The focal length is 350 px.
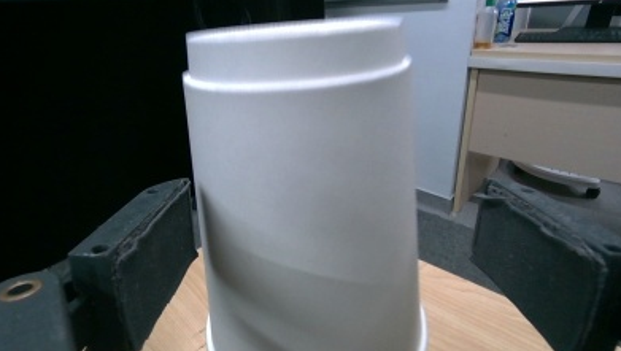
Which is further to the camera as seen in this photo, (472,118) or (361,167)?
(472,118)

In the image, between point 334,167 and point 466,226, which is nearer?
point 334,167

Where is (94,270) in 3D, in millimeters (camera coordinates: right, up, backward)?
(-39, -17, -61)

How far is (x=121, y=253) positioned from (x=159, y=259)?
0.49 inches

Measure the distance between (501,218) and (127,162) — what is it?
1363mm

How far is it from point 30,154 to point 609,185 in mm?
2451

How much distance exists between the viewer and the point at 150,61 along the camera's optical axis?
1.21m

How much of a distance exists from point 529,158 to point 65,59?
5.458 feet

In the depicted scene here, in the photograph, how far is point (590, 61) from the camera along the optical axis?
1112 mm

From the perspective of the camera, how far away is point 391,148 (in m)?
0.10

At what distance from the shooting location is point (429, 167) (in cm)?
163.5

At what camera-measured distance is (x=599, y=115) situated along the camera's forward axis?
116.2 centimetres

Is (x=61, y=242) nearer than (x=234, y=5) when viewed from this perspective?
Yes

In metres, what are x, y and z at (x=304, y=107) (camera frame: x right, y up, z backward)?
(-0.002, 0.017, -0.085)

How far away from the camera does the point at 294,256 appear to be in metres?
0.10

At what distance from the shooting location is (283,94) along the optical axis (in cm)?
8.4

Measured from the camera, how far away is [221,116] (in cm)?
9.2

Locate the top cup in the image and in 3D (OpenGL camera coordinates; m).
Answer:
(302, 204), at (-0.002, -0.008, -0.092)
